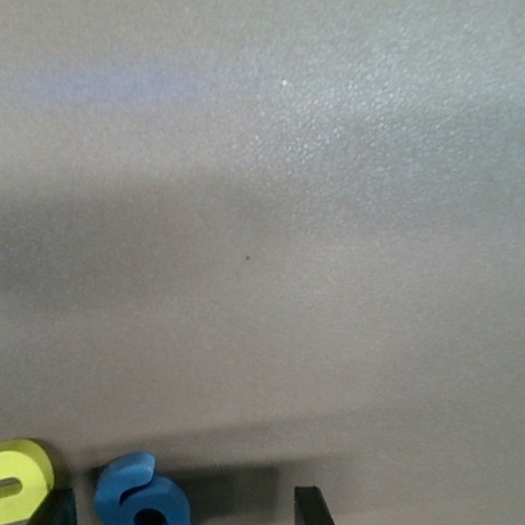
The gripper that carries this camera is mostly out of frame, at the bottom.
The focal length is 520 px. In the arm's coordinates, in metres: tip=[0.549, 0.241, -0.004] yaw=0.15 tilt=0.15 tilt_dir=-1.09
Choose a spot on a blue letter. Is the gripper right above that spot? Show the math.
Blue letter: at (142, 505)
Spot straight below the gripper: (185, 505)
Gap right in the image ≈ -0.013 m
Gap up in the image ≈ 0.006 m
Image right, in the arm's axes = (cos(yaw), sin(yaw)) = (cos(0.15), sin(0.15)) = (0.989, 0.149)
Image up, in the arm's axes = (-sin(yaw), cos(yaw)) = (-0.149, 0.989)
Move = gap right · image right + gap up · image up = -0.013 · (0.989, 0.149) + 0.006 · (-0.149, 0.989) = (-0.014, 0.004) m
Target = tip + move = (0.549, 0.241) + (-0.014, 0.004) = (0.535, 0.245) m
Length of the move = √((-0.014)² + 0.004²) = 0.015 m
Lined up (within 0.02 m)? 0.015 < 0.02, so yes
